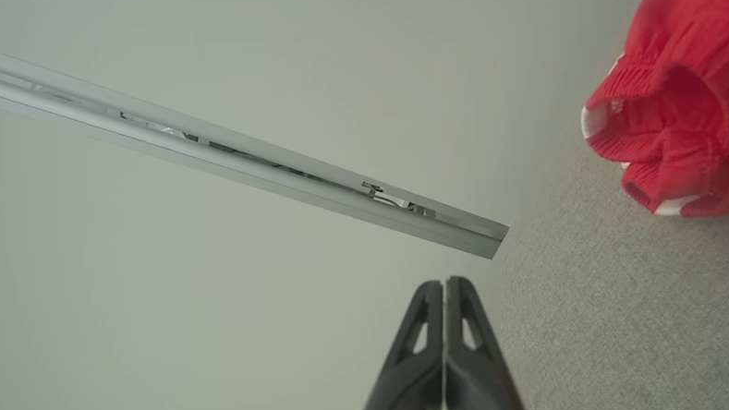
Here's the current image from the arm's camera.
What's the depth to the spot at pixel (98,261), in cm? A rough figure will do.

85cm from the camera.

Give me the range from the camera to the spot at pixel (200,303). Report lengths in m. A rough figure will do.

About 0.88m.

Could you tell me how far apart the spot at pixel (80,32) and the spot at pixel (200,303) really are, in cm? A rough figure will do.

Roughly 46cm in a straight line.

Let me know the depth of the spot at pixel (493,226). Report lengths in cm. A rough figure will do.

About 78cm from the camera.

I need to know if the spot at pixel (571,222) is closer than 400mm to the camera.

Yes.

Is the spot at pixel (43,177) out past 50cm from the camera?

Yes.

